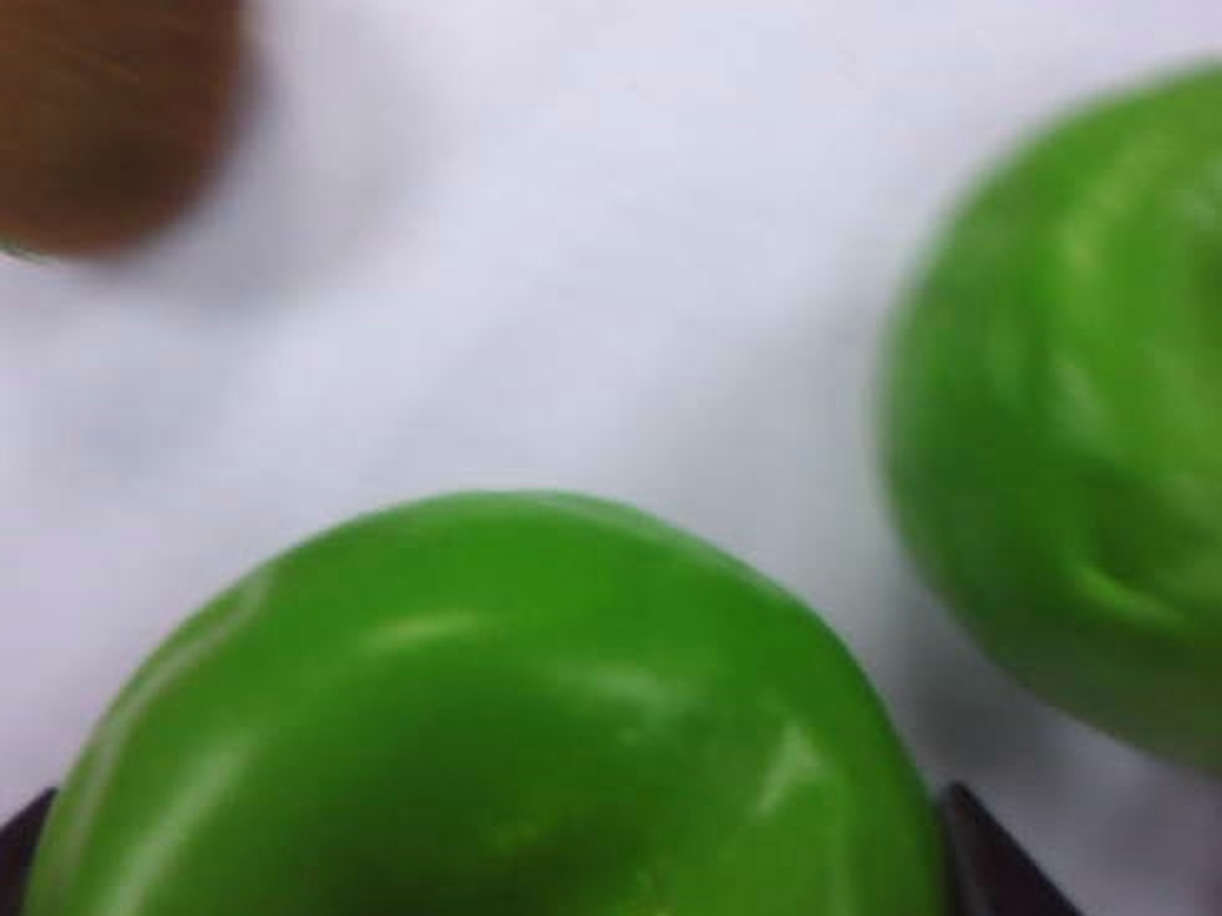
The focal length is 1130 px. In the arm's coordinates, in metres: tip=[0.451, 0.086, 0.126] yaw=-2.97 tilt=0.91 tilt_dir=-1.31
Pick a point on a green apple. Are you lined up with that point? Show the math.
Green apple: pixel (486, 745)
Spot straight below the gripper: (506, 805)
Gap right in the image ~ 0.002 m
Gap up in the image ~ 0.005 m
Image right, in the arm's axes = (cos(yaw), sin(yaw)) = (cos(-2.97), sin(-2.97)) = (-0.985, -0.171)
Image up, in the arm's axes = (-sin(yaw), cos(yaw)) = (0.171, -0.985)
Move = gap right * image right + gap up * image up = 0.002 * (-0.985, -0.171) + 0.005 * (0.171, -0.985) = (-0.001, -0.005) m
Goal = tip + move = (0.451, 0.086) + (-0.001, -0.005) = (0.450, 0.081) m
Length of the move = sqrt((-0.001)**2 + (-0.005)**2) = 0.005 m
Lined up (within 0.02 m)? 0.005 < 0.02, so yes
